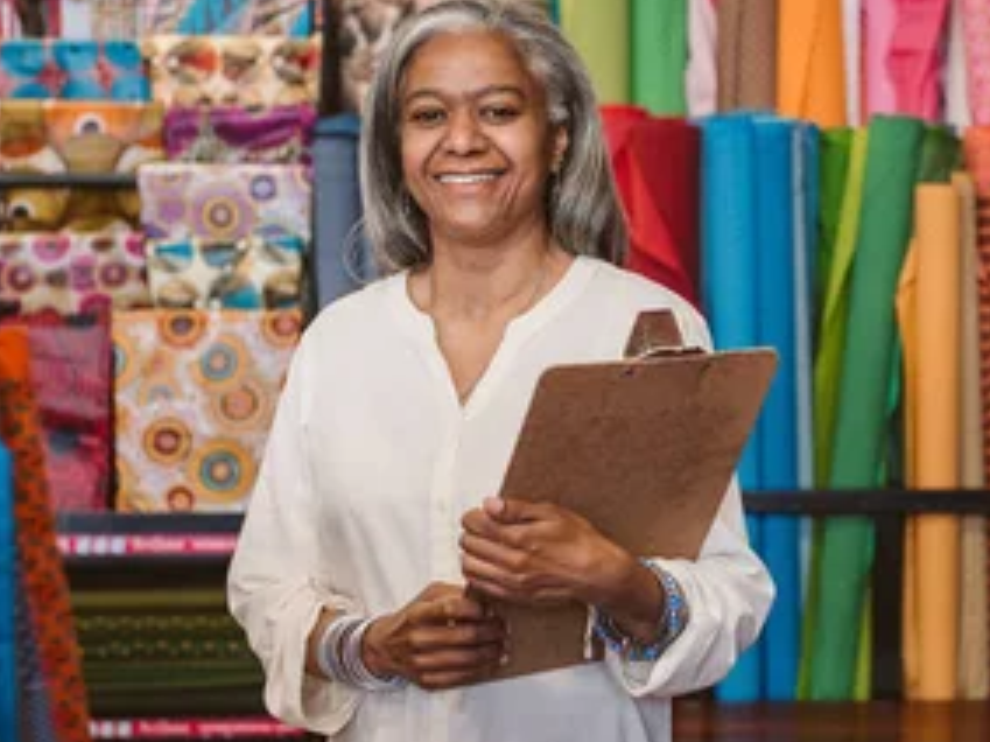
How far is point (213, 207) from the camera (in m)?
3.986
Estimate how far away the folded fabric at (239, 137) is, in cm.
411.3
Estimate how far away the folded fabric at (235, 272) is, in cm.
392.6
